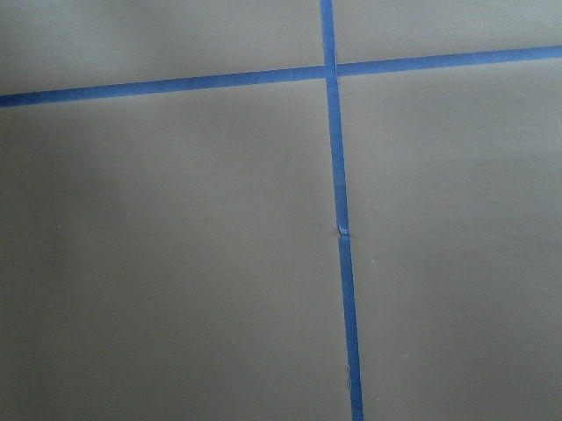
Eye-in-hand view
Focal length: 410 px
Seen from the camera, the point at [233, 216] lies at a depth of 34.5 cm.
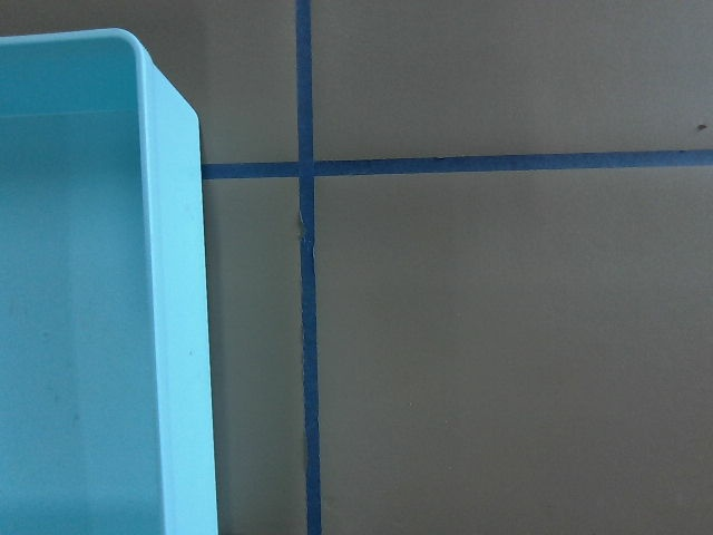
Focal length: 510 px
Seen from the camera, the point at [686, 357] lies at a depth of 34.7 cm.
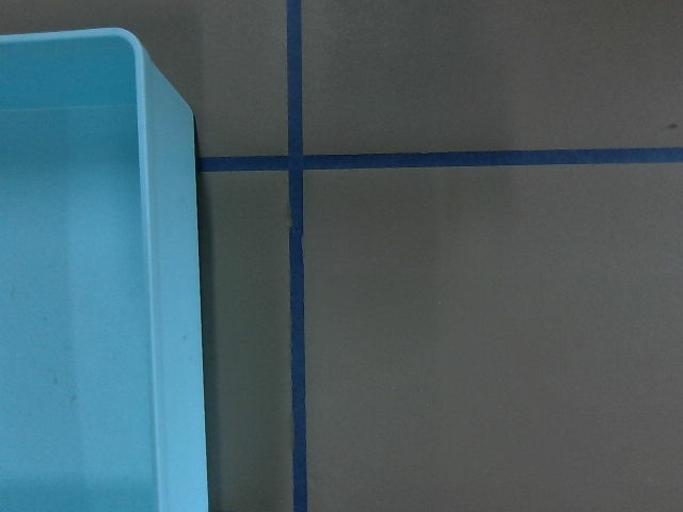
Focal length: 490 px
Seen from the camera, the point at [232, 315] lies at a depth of 35.7 cm.
